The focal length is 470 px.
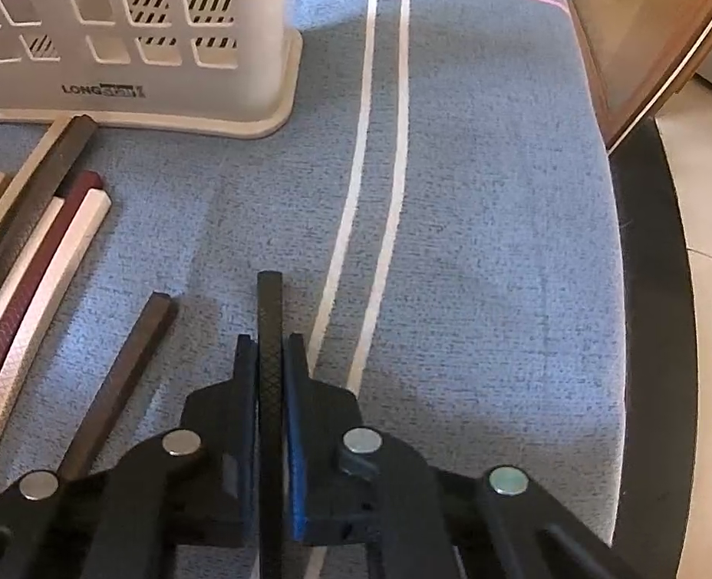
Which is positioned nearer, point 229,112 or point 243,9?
point 243,9

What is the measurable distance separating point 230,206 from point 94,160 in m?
0.056

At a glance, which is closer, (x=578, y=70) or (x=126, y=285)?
(x=126, y=285)

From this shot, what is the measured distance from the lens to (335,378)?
13.3 cm

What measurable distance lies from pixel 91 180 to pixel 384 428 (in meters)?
0.123

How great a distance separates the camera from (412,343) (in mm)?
138

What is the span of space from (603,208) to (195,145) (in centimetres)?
15.7

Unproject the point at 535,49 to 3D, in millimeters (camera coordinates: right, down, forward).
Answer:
(89, -107, 189)

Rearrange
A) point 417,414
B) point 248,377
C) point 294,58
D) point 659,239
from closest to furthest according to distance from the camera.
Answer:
point 248,377
point 417,414
point 294,58
point 659,239

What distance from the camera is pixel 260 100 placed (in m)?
0.147

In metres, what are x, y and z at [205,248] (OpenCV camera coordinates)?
(-0.047, -0.012, 0.140)

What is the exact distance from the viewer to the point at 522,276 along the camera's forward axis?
149mm

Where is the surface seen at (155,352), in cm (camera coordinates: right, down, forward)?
(-5.8, 1.9, 12.8)

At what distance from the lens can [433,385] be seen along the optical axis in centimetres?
13.5

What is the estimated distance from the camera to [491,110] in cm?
17.1

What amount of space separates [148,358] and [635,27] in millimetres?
953

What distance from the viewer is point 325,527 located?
71mm

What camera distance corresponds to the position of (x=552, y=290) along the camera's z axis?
0.488 feet

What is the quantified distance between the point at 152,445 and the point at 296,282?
0.244 ft

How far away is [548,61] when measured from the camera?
188 millimetres

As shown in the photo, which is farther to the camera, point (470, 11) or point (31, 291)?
point (470, 11)

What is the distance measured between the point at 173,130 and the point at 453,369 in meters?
0.125

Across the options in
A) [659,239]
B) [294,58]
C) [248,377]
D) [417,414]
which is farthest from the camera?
[659,239]
